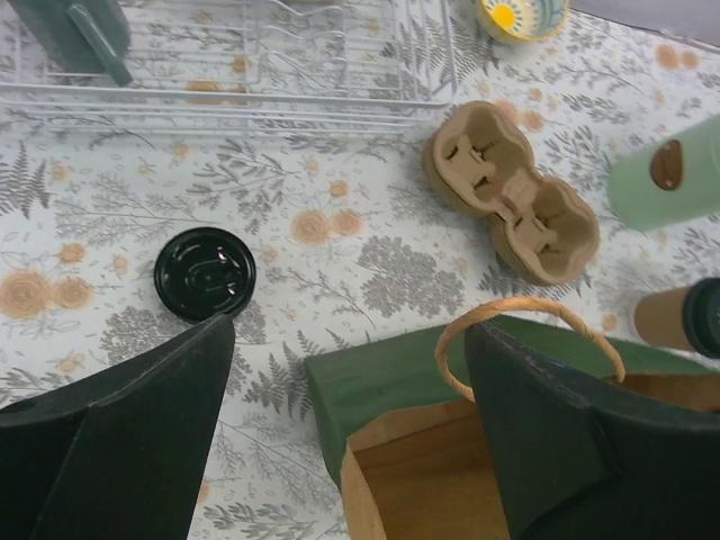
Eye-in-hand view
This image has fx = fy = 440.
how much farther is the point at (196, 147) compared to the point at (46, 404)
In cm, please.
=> 38.5 cm
